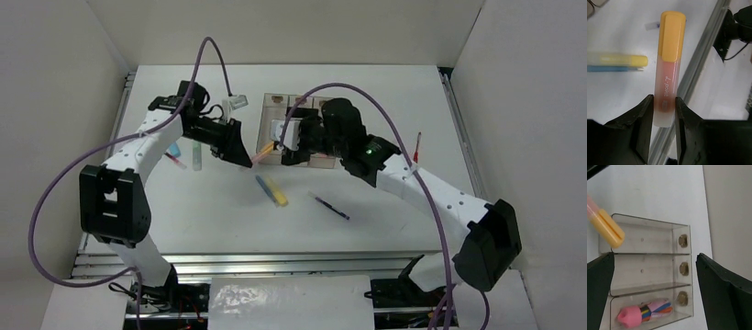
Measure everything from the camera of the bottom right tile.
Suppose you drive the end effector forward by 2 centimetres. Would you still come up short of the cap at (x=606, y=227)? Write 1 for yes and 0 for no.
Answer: 1
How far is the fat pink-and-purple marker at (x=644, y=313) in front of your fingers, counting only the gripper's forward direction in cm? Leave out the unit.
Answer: 3.0
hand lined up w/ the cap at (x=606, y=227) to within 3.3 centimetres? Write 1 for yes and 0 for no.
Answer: 0
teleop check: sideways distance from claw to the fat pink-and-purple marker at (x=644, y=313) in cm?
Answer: 3.2 to the left
